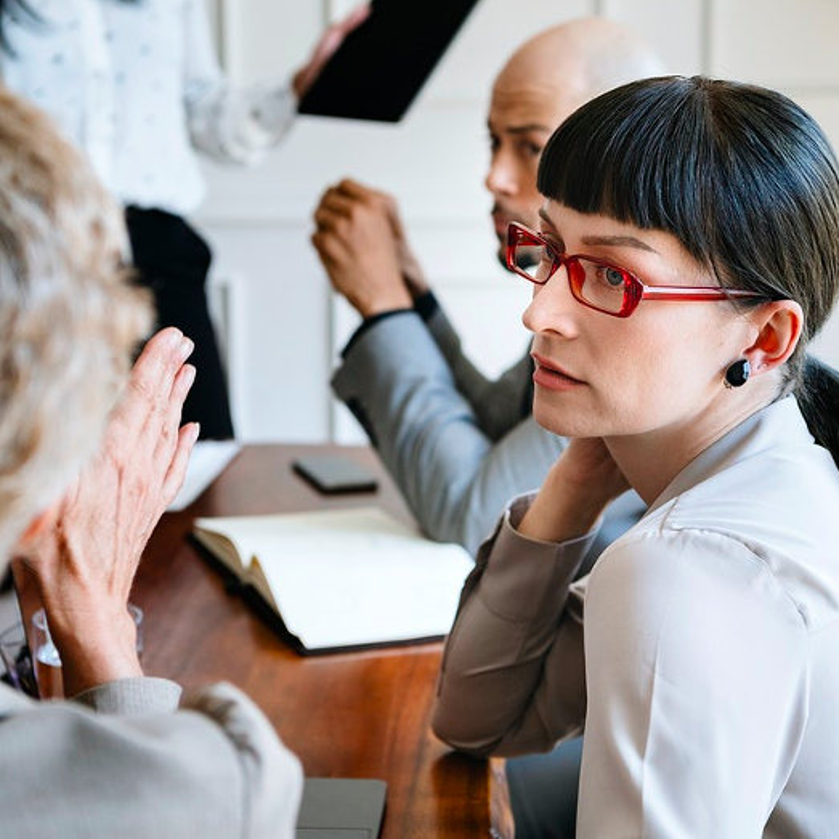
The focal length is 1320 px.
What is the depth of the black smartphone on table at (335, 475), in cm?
192.2
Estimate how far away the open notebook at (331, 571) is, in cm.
143.8
